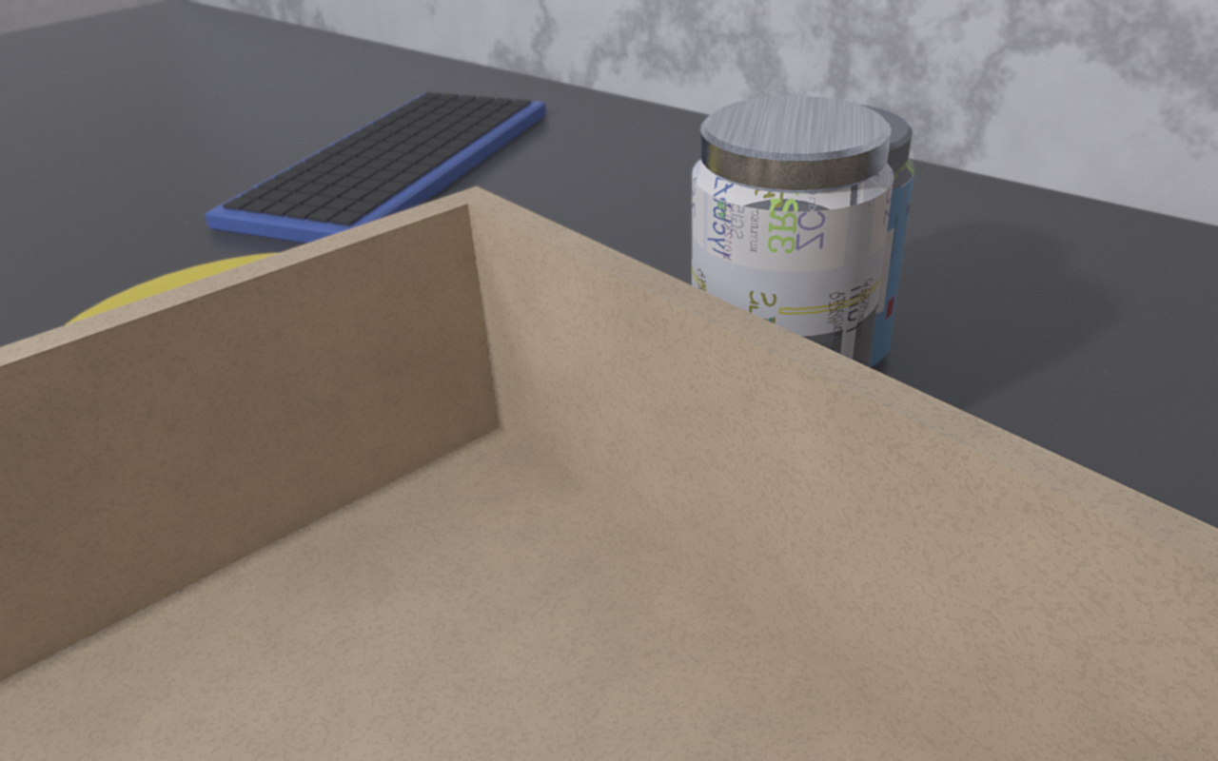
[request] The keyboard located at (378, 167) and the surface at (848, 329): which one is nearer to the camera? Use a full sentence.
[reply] Comparing how far the keyboard located at (378, 167) and the surface at (848, 329) are from the camera, the nearer is the surface at (848, 329).
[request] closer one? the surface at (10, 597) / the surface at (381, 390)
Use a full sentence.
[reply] Looking at the surface at (10, 597) and the surface at (381, 390), what sits nearer the lens is the surface at (10, 597).
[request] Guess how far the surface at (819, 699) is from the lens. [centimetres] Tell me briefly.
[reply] The surface at (819, 699) is at a depth of 31.6cm.
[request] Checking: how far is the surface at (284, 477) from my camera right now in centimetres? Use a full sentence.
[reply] The distance between the lens and the surface at (284, 477) is 38.5cm.
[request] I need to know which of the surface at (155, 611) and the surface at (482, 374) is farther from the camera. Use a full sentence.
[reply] Of the surface at (155, 611) and the surface at (482, 374), the more distant from the viewpoint is the surface at (482, 374).
